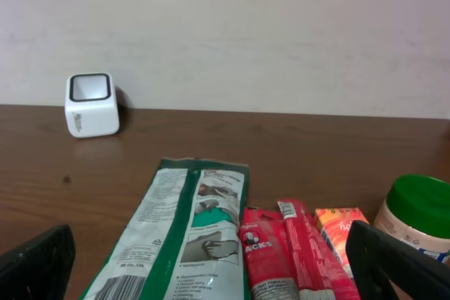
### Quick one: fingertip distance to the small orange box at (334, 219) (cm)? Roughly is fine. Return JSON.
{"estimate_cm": 25}

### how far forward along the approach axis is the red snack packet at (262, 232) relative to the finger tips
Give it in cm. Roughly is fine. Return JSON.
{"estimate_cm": 15}

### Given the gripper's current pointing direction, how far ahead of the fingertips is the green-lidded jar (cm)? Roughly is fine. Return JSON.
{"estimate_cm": 12}

